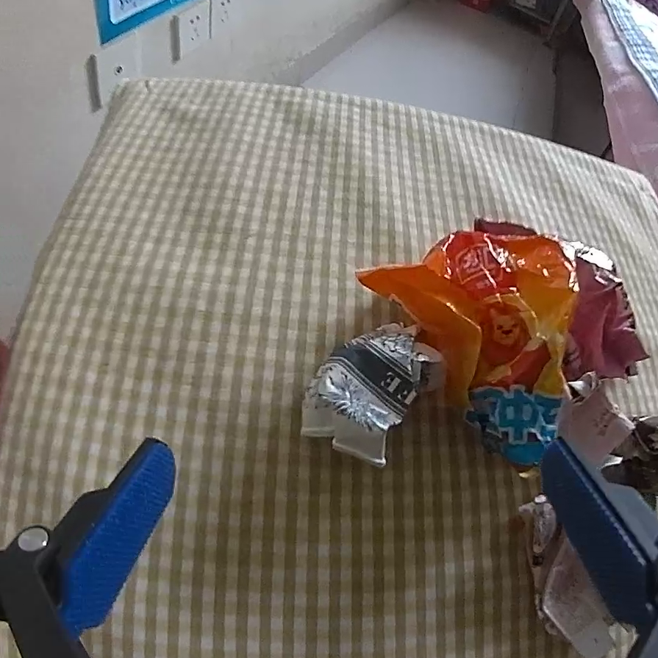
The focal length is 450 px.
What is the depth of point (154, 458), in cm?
9.9
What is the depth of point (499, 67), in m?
1.492
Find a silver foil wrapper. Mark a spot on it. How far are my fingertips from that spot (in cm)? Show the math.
Where the fingertips would meet: pixel (359, 432), depth ~ 13.1 cm
Silver foil wrapper: pixel (363, 392), depth ~ 18.8 cm
Ahead = object depth - fingertip depth = 18.8 - 13.1 = 5.7 cm
Right of the fingertips ~ 0.2 cm
Down from the fingertips ~ -0.2 cm
Straight-line distance = sqrt(ahead**2 + right**2 + down**2) = sqrt(5.7**2 + 0.2**2 + (-0.2)**2) = 5.7 cm
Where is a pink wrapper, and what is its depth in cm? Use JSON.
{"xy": [601, 317], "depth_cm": 23.0}
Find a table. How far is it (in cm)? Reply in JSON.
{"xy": [231, 206], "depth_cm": 27.3}
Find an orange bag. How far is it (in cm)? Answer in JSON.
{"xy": [480, 317], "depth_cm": 20.5}
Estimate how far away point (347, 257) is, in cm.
27.3
